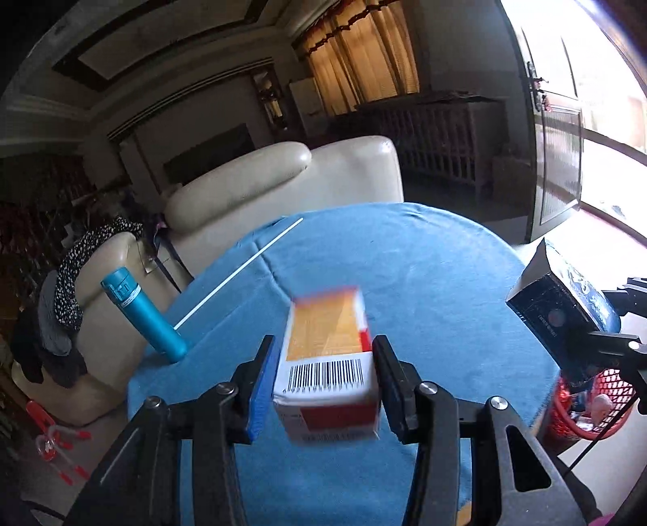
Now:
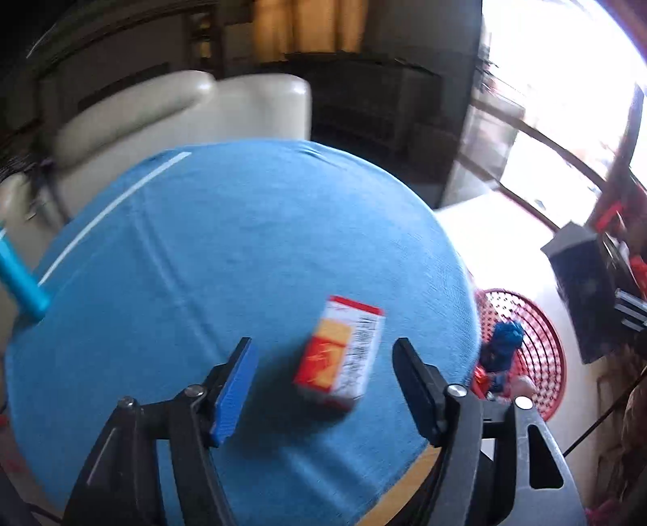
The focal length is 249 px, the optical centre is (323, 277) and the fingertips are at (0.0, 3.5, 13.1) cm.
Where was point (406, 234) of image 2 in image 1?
[504, 284]
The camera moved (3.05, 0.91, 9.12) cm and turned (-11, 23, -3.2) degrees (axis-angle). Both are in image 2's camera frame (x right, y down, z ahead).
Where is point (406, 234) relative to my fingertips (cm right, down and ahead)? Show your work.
In image 1: (504, 284)
Lens distortion: too large to triangulate
Estimated depth ≈ 33.8 cm
Right of the camera ≈ 11.9 cm
Down from the camera ≈ -6.1 cm
From the fingertips = (right, down, depth) - fingertips = (11.9, -6.1, 33.8) - (0.0, 3.5, 13.1) = (11.9, -9.6, 20.7) cm
Between the fingers? no
